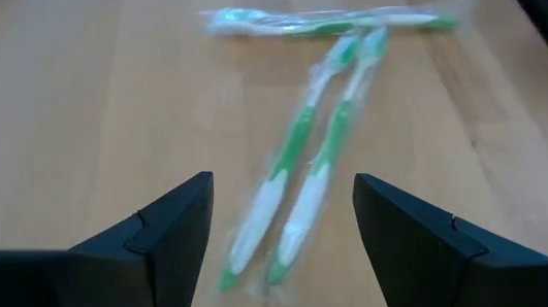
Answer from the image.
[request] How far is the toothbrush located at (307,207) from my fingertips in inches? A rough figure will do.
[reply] ~3 in
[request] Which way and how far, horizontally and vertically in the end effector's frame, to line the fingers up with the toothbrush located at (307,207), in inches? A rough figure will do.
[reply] 1 in right / 2 in down
